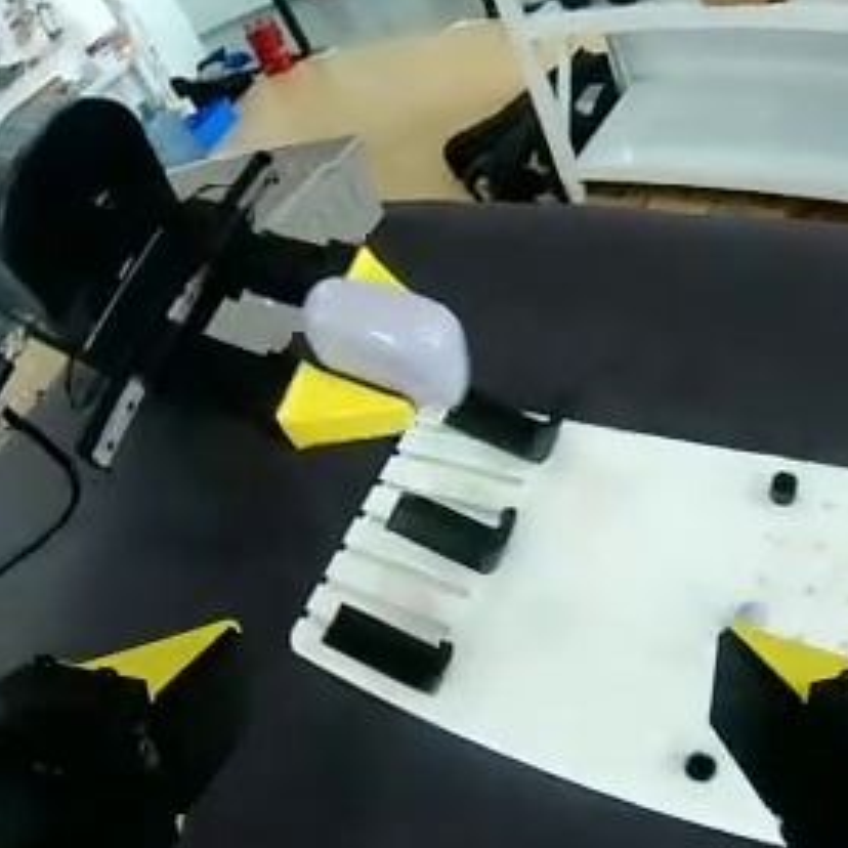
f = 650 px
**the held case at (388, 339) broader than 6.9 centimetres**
No.

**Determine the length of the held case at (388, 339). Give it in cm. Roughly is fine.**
That's around 5 centimetres.

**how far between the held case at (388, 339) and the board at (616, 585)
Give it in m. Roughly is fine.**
It comes to 0.15 metres.

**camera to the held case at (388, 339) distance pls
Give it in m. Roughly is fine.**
It's roughly 0.18 metres from the lens.

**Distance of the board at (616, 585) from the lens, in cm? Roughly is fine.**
The board at (616, 585) sits about 26 centimetres away.

